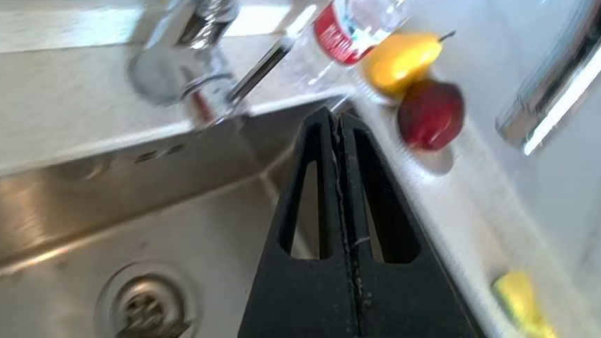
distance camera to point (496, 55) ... 543mm
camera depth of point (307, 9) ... 510mm
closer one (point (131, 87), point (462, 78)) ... point (131, 87)
